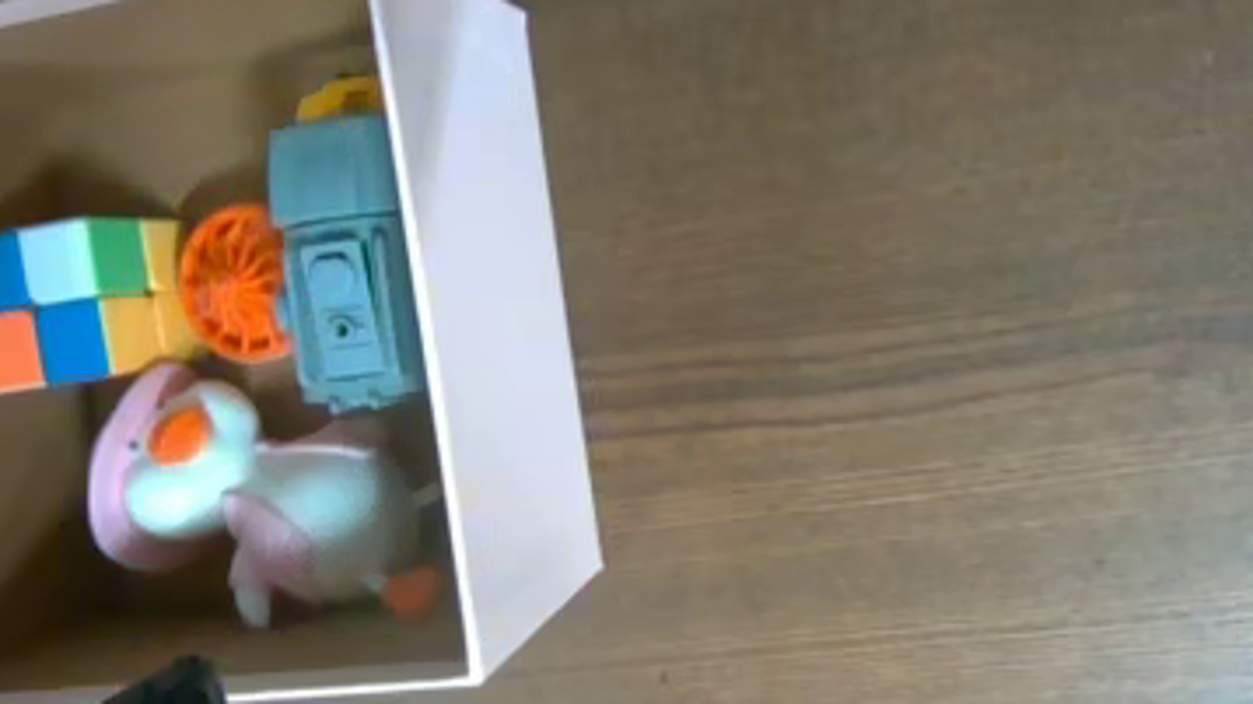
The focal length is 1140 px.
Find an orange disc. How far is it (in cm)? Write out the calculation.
Position in the image: (229, 257)
Edge pixels: (226, 209), (237, 359)
Span in pixels = √((237 − 226)² + (359 − 209)²) = 150 px
Actual span ≈ 4.9 cm
Depth = focal length × actual span ÷ span in pixels = 1140 × 4.9 ÷ 150 = 37.2 cm
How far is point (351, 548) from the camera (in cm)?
34.4
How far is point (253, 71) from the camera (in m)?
0.385
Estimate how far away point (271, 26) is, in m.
0.341
